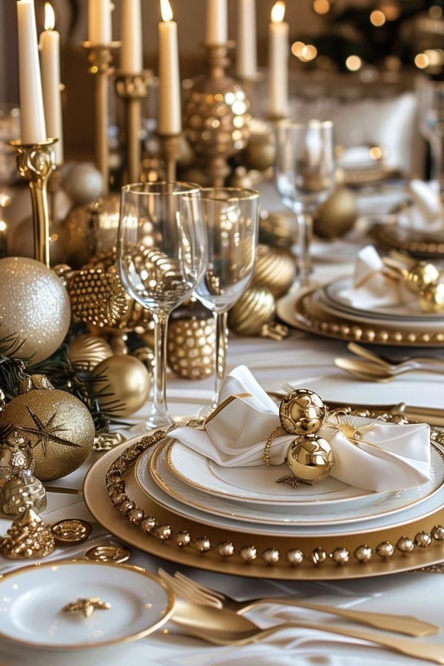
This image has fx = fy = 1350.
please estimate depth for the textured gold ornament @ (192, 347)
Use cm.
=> 129.5
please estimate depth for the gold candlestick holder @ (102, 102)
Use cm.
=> 161.2
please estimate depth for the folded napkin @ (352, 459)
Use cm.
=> 95.4
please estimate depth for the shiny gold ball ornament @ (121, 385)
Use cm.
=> 117.0
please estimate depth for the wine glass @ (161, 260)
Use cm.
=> 110.9
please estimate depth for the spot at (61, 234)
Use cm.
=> 141.8
